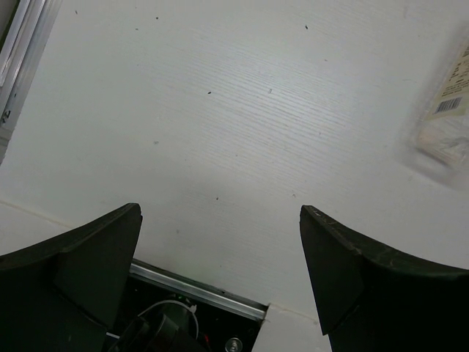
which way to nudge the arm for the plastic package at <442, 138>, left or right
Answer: Right
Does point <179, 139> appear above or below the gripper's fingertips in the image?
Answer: Above
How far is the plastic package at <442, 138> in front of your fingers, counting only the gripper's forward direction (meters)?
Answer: 0.147 m
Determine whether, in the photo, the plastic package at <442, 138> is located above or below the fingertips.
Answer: Above
